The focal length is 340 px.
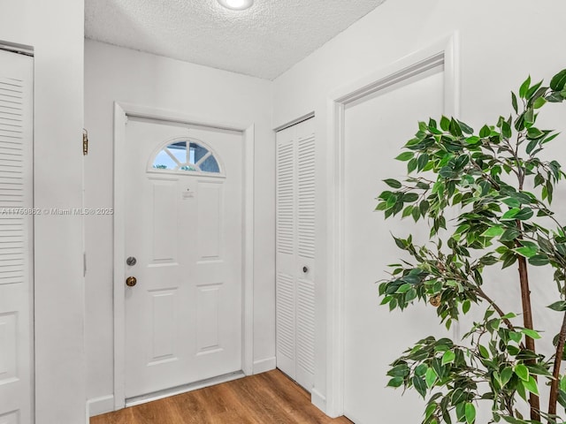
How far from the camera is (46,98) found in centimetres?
148

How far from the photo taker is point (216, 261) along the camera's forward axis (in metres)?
2.64

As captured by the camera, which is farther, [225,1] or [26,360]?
[225,1]

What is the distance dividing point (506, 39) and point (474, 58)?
0.41 ft

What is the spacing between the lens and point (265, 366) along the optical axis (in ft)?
9.09

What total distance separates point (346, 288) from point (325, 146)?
2.99 feet

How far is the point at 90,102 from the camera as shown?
7.13 feet

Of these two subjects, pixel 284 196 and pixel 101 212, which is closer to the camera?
pixel 101 212

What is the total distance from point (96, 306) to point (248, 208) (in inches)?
48.5

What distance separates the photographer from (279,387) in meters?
2.52

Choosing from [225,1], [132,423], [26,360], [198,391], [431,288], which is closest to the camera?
[431,288]

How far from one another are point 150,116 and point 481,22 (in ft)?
6.51

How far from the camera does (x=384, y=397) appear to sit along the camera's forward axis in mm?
1861

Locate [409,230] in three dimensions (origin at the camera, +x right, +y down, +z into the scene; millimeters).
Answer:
(636, 95, 1717)

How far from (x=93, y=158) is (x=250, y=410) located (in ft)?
6.27

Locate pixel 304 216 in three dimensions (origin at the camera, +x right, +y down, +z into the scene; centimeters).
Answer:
(16, 4, 248)

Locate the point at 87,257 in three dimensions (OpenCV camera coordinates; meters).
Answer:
(-1.23, 0.29, 2.15)

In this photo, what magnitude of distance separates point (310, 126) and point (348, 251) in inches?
36.7

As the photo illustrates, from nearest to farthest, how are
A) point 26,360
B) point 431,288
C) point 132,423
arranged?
point 431,288, point 26,360, point 132,423

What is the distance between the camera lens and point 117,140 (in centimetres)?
224

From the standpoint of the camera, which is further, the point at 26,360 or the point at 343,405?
the point at 343,405

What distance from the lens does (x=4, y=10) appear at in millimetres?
1410

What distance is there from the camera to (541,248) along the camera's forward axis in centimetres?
78
